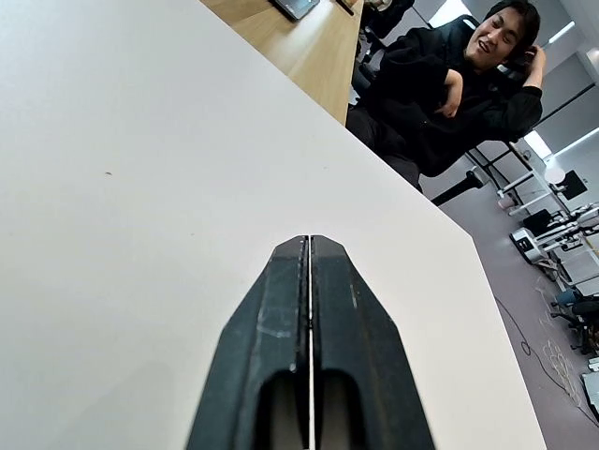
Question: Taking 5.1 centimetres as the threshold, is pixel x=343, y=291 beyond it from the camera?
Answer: yes

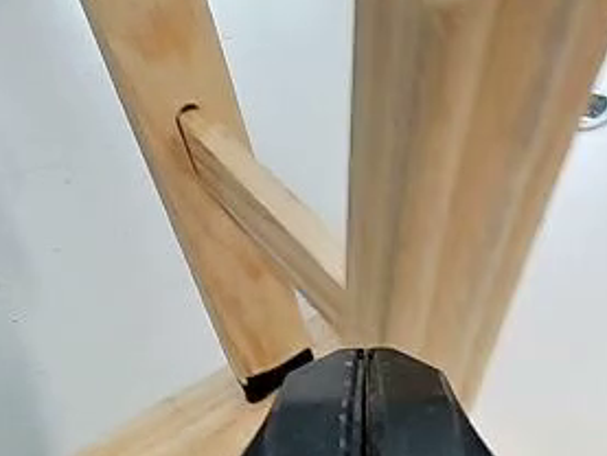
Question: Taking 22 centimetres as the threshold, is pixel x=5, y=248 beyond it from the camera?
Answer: yes

